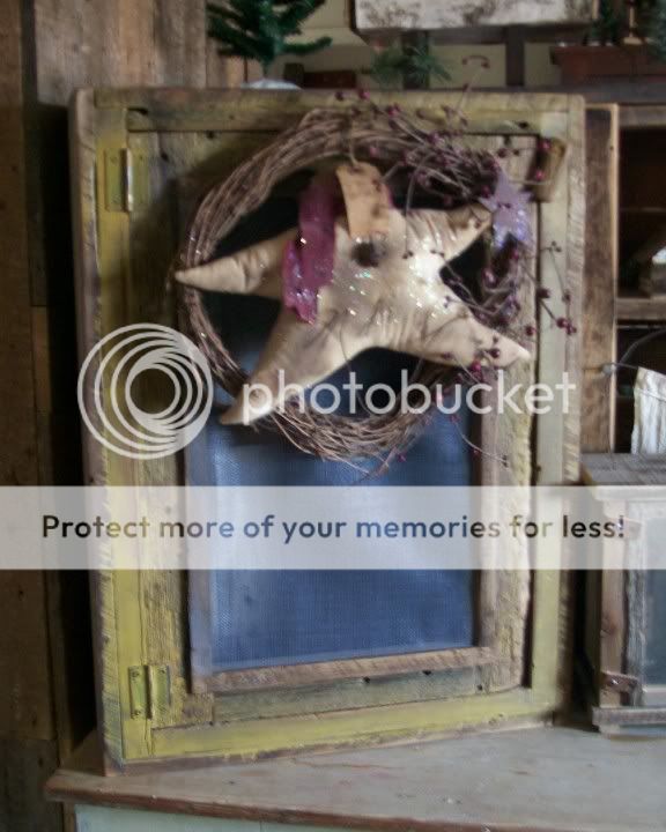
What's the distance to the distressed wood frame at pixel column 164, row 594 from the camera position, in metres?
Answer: 1.22
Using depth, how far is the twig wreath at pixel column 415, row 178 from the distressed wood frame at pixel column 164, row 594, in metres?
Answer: 0.47
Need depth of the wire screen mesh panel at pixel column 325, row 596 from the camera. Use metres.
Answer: 1.25
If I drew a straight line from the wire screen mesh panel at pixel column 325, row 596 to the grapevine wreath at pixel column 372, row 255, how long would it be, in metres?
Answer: 0.35
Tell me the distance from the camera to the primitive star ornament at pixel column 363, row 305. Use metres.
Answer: 1.14
